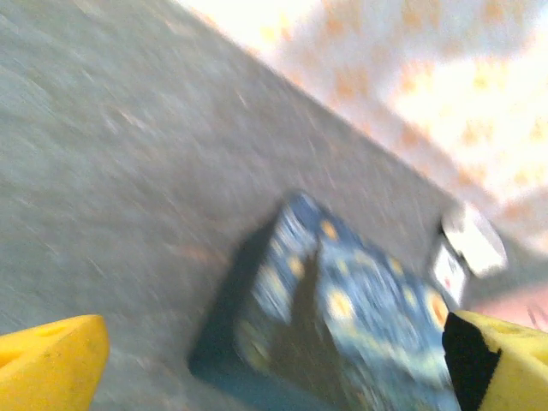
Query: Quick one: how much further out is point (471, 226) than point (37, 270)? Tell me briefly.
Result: How much farther point (471, 226) is than point (37, 270) from the camera: 25.6 cm.
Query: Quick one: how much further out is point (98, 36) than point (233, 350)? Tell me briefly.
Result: How much farther point (98, 36) is than point (233, 350) from the camera: 15.3 cm.
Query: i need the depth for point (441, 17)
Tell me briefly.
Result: Point (441, 17) appears at a camera distance of 41.8 cm.
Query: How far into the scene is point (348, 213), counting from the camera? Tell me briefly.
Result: From where the picture was taken, point (348, 213) is about 39.7 cm away.
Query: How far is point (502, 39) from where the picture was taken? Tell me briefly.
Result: The camera sees point (502, 39) at a depth of 42.8 cm.
